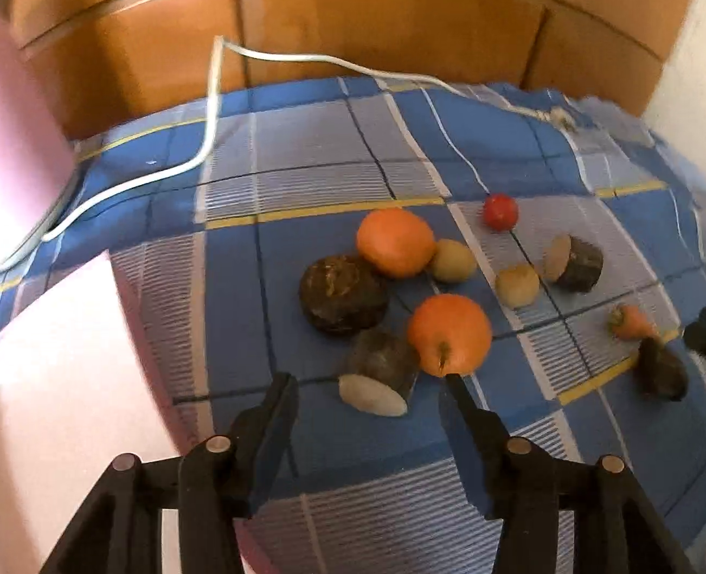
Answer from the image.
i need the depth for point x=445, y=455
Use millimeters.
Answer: About 131 mm.
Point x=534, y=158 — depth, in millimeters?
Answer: About 264 mm.
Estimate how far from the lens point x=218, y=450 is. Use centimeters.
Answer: About 7.2 cm.
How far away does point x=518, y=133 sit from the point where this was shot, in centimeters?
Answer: About 26.6 cm.
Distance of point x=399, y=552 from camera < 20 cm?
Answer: Yep.
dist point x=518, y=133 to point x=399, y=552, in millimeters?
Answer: About 334 mm.
